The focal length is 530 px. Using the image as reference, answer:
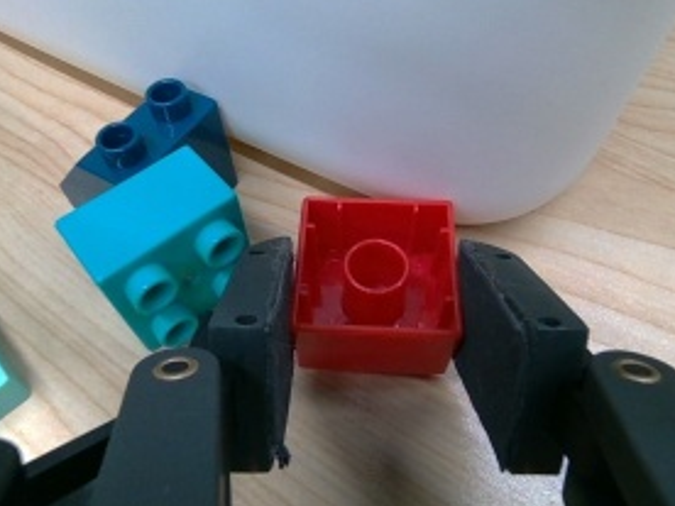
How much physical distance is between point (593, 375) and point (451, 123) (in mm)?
52

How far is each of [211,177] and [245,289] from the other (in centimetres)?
3.4

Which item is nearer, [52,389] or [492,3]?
[492,3]

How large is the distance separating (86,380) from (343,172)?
0.08 m

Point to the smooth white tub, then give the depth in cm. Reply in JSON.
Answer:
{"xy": [328, 72], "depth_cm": 10.3}

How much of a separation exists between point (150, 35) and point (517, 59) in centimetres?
8.6

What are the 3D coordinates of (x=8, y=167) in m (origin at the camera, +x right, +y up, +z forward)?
(-0.098, 0.025, 0.156)

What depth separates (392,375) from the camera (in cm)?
11.6

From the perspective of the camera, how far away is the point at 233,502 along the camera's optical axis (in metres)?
0.10

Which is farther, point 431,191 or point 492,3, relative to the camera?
point 431,191

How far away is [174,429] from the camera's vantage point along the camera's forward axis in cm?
6.0

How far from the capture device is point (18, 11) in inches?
6.13

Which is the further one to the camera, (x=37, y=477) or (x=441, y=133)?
(x=441, y=133)

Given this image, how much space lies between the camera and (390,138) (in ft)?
0.36

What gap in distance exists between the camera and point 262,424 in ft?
0.25

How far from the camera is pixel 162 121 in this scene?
0.400ft

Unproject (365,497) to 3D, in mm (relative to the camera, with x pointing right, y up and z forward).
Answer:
(6, -48, 103)

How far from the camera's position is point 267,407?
3.02 inches

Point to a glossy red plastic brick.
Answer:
(377,287)
